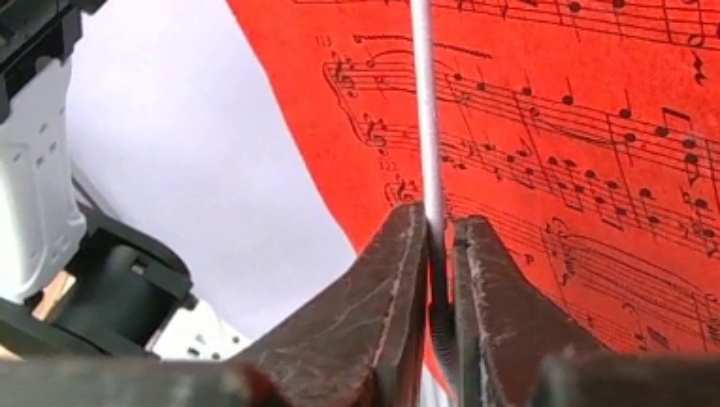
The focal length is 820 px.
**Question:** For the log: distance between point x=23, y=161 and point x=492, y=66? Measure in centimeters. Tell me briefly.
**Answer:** About 34.2 cm apart.

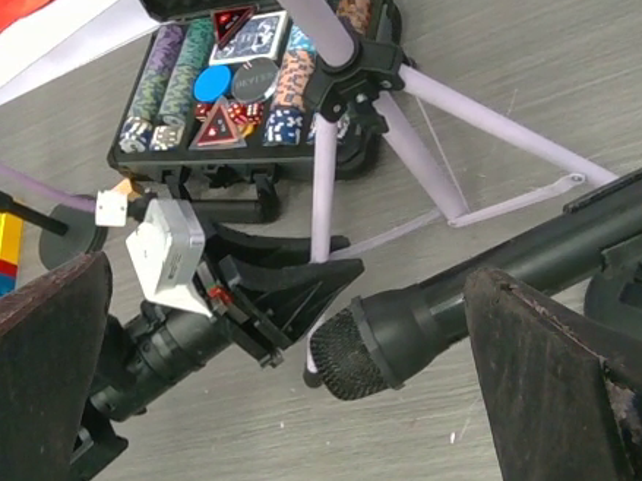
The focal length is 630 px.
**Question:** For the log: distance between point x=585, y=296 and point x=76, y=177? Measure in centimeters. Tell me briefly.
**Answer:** About 65.6 cm apart.

